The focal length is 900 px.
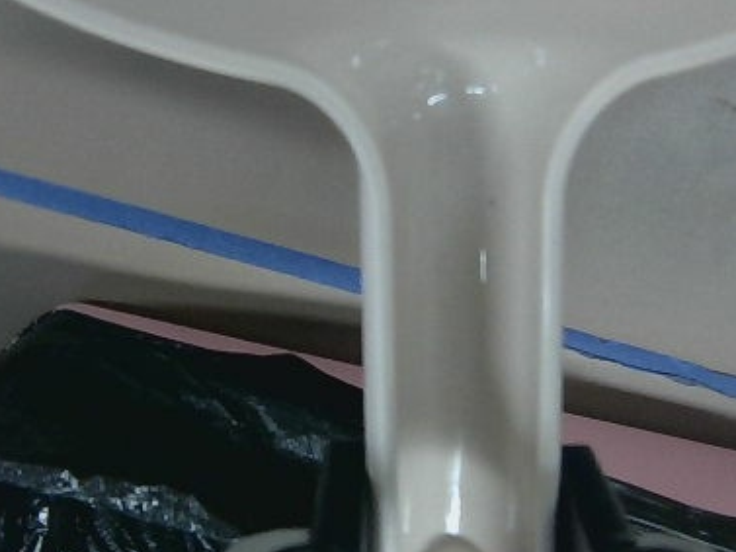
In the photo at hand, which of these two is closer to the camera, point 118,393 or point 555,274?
point 555,274

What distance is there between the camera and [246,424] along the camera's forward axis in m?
0.288

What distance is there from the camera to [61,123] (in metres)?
0.292

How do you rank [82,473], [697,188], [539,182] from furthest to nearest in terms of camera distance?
[697,188], [82,473], [539,182]

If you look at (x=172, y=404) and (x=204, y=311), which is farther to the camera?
(x=204, y=311)

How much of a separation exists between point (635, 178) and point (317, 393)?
0.414 ft

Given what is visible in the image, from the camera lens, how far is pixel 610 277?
30.8 cm

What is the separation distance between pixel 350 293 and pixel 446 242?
0.165 meters

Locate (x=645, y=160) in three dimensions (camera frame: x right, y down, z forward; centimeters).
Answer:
(9.1, -3.8, 29.3)

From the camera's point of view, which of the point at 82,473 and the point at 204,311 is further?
the point at 204,311

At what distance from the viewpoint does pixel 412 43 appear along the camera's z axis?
152mm

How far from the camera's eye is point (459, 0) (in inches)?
6.43

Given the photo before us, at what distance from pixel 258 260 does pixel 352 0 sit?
154 millimetres

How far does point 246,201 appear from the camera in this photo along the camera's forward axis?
301 mm

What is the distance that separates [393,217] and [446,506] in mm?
48

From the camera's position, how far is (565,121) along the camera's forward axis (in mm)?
143

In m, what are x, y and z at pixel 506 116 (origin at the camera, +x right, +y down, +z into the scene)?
(0.023, -0.027, 0.149)

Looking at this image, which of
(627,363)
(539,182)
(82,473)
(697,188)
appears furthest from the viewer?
(627,363)

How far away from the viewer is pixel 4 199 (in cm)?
30.2

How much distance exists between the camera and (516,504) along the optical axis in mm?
145

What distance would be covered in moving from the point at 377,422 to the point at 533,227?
0.134 feet

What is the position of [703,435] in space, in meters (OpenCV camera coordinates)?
(0.123, 0.059, 0.329)

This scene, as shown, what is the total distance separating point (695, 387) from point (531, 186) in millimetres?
205
